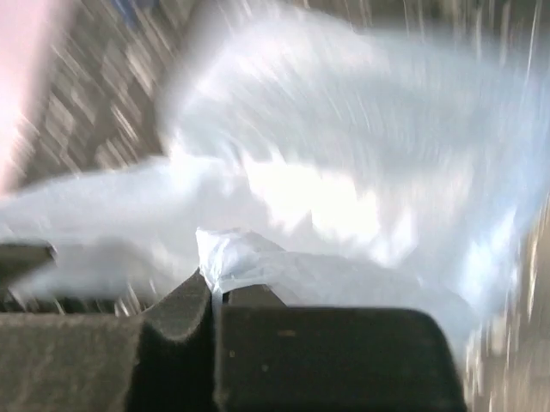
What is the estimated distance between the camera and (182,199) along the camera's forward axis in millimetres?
452

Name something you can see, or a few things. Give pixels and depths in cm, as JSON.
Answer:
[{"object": "bag", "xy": [362, 207], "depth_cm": 36.2}]

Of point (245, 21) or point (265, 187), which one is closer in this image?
point (265, 187)

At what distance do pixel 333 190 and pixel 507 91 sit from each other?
0.171m

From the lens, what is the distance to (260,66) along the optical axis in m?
0.440

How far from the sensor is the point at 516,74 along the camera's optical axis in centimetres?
33.9

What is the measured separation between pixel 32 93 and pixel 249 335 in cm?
82.6

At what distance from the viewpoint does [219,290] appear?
9.5cm

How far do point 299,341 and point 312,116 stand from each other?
0.383 metres

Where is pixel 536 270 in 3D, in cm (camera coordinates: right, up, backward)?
(21.3, -5.3, -31.9)

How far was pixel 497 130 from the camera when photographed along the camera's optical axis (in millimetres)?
334

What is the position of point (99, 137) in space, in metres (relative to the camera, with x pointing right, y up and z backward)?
(-0.281, 0.109, -0.574)

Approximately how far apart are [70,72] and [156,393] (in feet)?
2.399

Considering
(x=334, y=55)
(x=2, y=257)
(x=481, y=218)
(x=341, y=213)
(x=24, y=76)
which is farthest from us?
(x=24, y=76)

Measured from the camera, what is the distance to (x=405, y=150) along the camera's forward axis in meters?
0.356

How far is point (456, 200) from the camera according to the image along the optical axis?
0.336 meters

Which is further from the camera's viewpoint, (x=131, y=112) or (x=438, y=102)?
(x=131, y=112)

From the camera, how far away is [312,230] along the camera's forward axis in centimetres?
37.9
